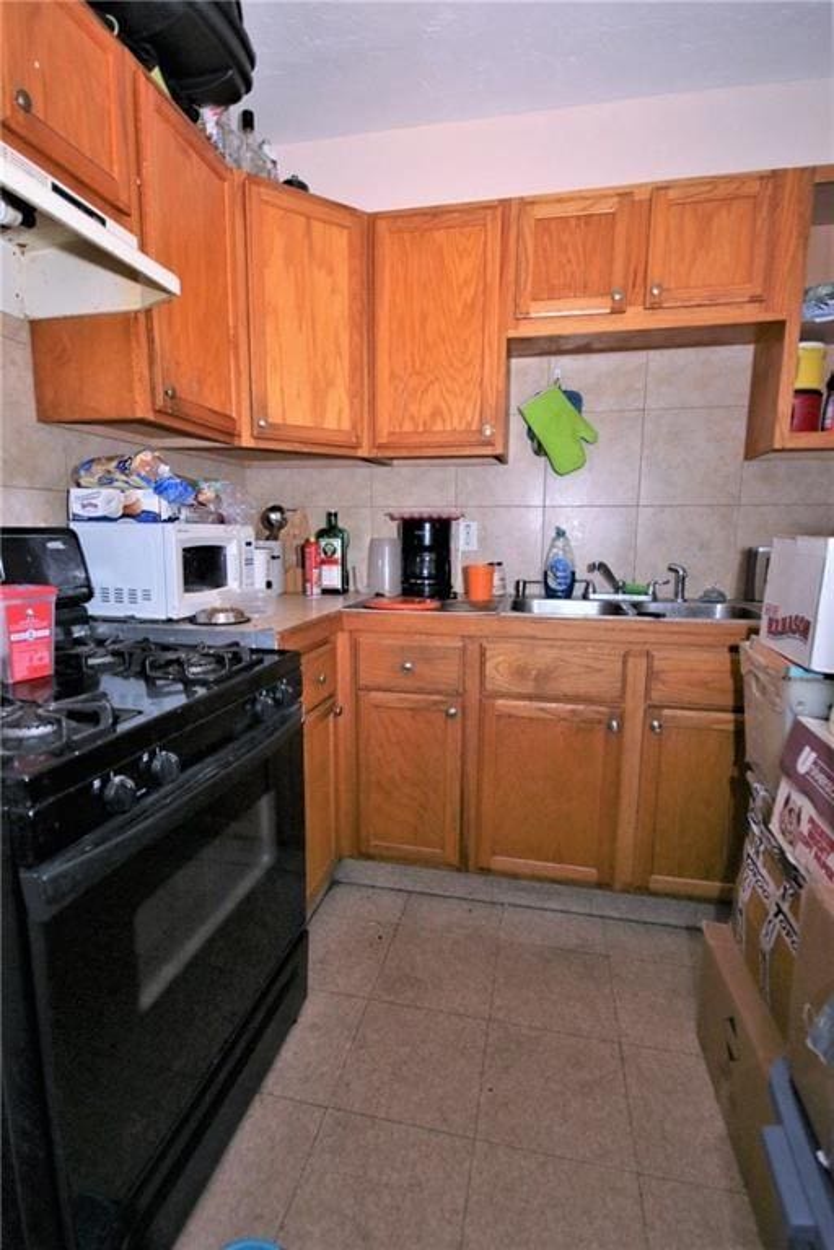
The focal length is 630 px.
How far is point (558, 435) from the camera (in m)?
2.096
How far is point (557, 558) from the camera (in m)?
2.102
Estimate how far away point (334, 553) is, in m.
2.182
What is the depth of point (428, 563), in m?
2.191
